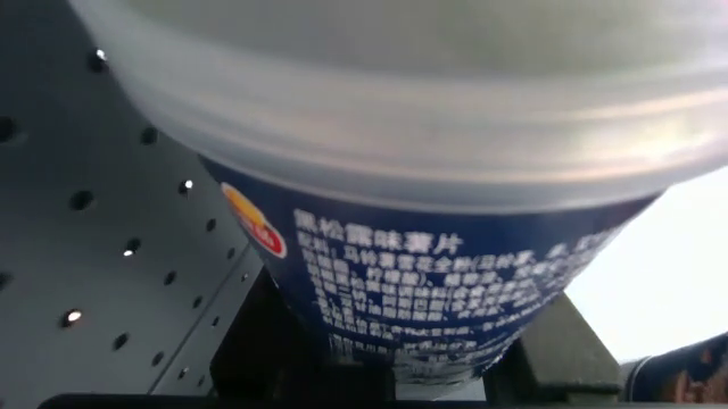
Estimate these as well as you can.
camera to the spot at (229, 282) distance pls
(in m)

0.167 m

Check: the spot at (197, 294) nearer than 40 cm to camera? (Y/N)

Y

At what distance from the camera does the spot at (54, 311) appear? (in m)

0.092 m

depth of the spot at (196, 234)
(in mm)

133 mm

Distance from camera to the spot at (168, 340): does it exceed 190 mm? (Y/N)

N

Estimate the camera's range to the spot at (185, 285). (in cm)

13.8 cm

